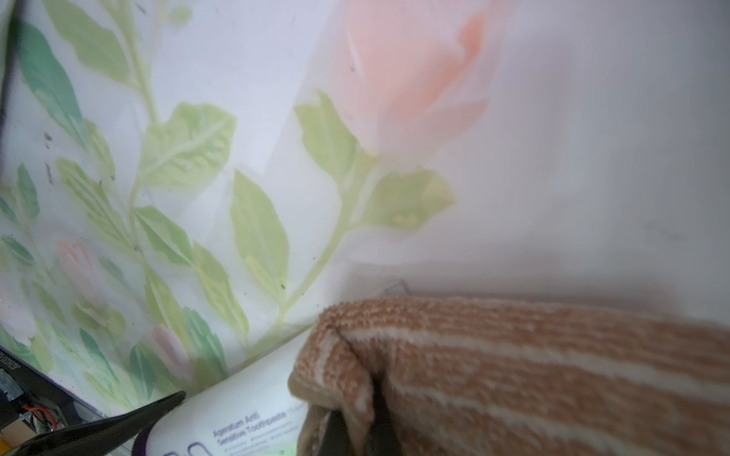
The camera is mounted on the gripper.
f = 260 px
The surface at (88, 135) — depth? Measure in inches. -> 4.7
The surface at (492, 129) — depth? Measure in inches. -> 2.5
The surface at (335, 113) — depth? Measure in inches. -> 3.0
